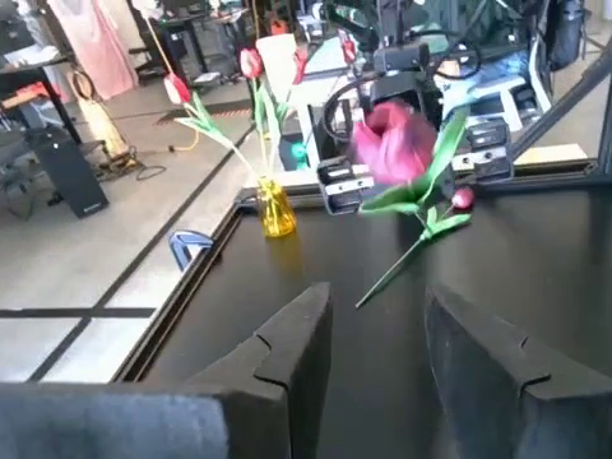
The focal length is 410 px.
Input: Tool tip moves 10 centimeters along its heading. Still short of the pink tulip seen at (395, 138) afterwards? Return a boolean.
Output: true
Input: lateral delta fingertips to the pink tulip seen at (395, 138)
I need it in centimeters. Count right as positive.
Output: 3.4
